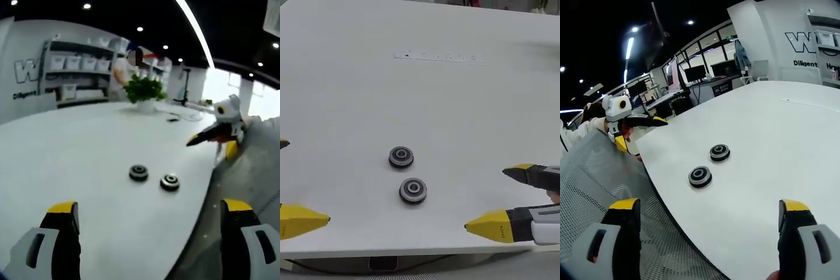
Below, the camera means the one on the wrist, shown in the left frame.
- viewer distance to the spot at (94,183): 24.2cm.
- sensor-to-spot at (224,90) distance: 381.9cm.
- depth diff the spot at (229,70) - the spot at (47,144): 310.6cm.
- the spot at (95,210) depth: 18.2cm.
